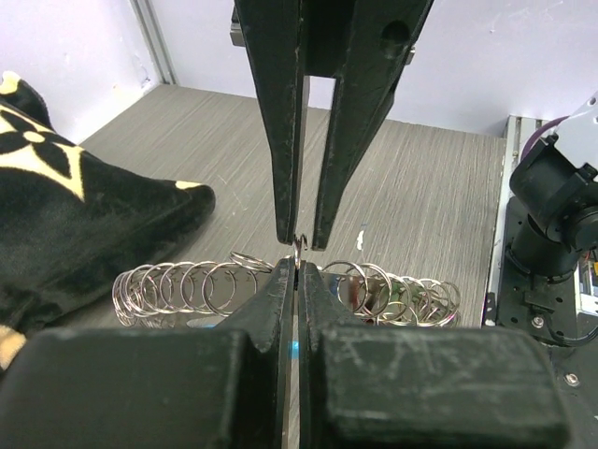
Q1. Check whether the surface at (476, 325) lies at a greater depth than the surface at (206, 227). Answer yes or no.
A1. No

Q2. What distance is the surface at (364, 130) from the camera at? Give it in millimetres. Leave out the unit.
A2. 117

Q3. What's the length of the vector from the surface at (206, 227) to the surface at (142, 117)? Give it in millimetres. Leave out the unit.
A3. 361

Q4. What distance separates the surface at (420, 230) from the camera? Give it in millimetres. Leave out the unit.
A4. 465

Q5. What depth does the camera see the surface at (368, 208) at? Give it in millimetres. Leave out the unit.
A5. 500

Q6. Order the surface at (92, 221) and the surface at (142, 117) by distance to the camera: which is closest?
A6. surface at (92, 221)

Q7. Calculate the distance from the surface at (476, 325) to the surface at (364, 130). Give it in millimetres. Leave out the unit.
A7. 330

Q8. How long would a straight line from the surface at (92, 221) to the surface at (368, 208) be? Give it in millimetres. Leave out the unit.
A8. 332

